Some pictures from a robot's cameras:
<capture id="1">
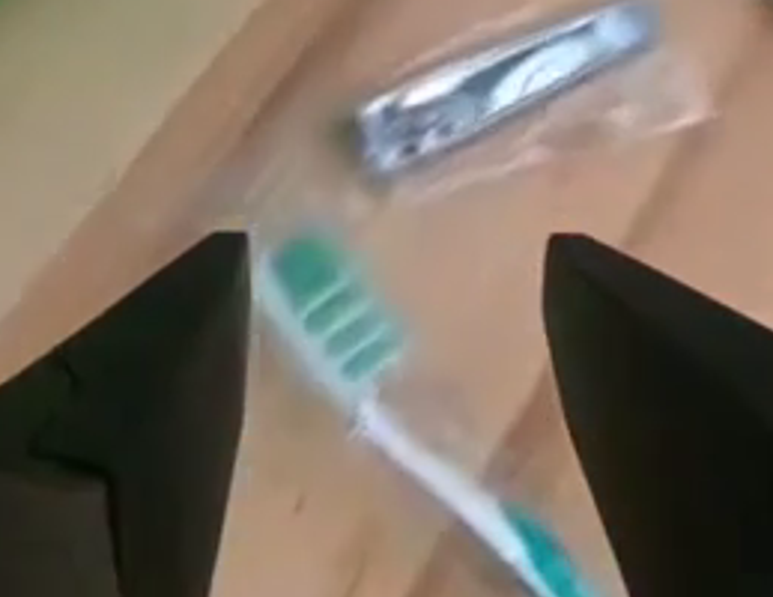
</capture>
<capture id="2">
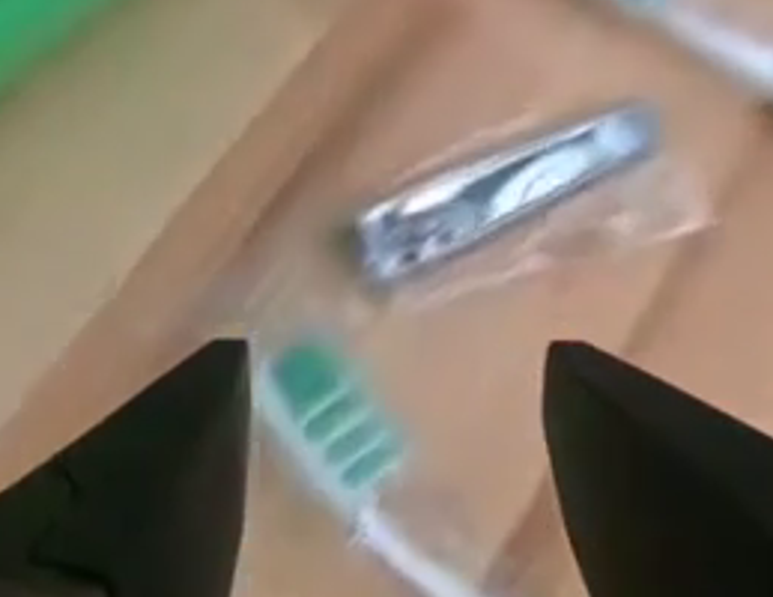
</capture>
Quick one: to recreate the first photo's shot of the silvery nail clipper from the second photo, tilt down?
Yes

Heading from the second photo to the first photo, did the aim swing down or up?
Down

